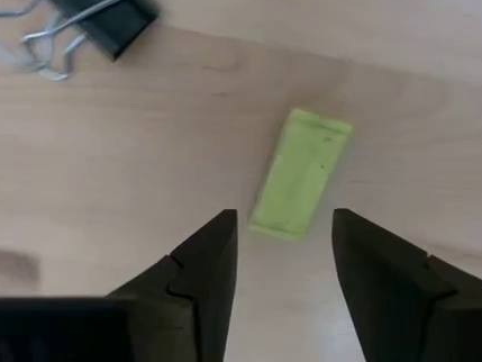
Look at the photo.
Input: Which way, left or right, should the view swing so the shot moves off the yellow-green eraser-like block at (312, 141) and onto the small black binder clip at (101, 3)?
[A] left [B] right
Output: [A] left
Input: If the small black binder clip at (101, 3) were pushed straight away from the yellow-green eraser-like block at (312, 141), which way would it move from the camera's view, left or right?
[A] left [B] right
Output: [A] left
